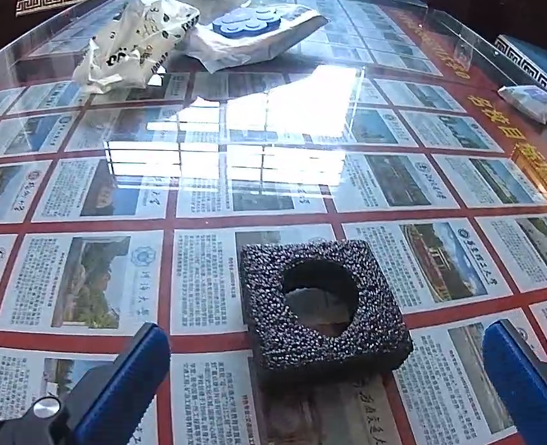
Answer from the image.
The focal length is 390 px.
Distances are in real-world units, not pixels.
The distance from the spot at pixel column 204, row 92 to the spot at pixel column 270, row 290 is 266 millimeters.
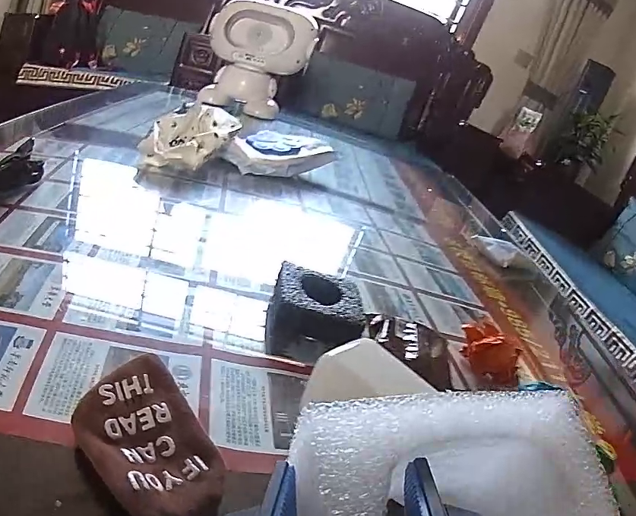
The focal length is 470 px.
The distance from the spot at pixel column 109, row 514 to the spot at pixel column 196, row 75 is 1752 millimeters.
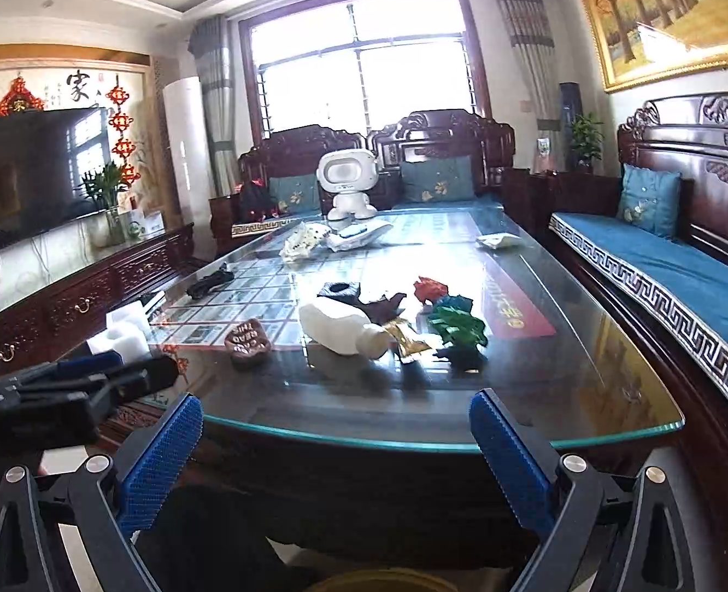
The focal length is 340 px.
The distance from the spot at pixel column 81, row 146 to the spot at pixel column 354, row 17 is 2436 millimeters.
